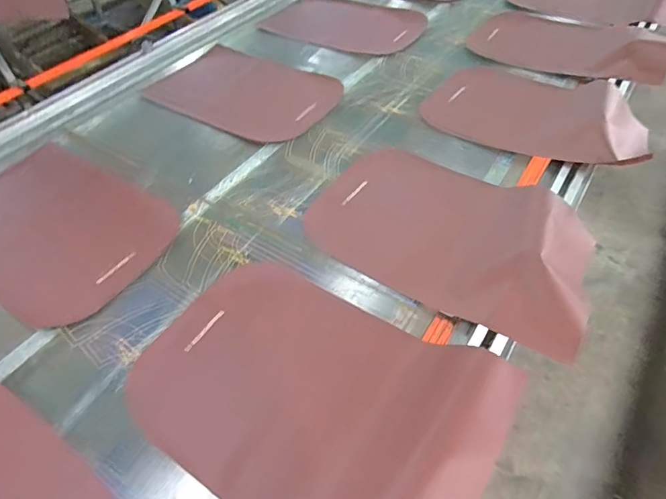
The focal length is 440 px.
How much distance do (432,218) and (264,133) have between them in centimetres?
78.2

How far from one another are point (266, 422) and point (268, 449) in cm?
4.4

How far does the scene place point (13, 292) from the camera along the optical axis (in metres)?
0.977

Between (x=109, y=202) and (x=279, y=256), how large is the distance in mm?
463

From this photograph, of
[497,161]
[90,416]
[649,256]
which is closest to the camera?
[90,416]

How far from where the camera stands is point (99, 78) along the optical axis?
132.2cm

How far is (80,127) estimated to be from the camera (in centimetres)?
127.3

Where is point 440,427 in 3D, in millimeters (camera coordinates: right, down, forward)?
(158, 265, 657)

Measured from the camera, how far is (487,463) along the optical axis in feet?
1.992

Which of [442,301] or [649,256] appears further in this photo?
[649,256]

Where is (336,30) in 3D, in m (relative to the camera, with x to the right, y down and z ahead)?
(0.010, -0.952, 1.902)

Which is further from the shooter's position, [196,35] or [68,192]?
[196,35]

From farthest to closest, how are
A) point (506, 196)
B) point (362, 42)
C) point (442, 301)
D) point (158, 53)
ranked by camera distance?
point (362, 42) → point (158, 53) → point (506, 196) → point (442, 301)

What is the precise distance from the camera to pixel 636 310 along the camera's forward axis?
5.349 feet

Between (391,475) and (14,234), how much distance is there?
979 millimetres

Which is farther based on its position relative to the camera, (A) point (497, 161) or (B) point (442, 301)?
(A) point (497, 161)

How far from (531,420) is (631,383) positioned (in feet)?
1.124

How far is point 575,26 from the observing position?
147.7 centimetres

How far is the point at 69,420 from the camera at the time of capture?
0.697 m

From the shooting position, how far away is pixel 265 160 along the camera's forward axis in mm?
1124

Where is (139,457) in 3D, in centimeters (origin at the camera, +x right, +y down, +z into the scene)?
(-29.6, 31.8, 65.8)

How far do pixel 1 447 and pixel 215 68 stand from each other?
115.9 cm

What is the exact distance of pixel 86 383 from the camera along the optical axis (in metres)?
0.735
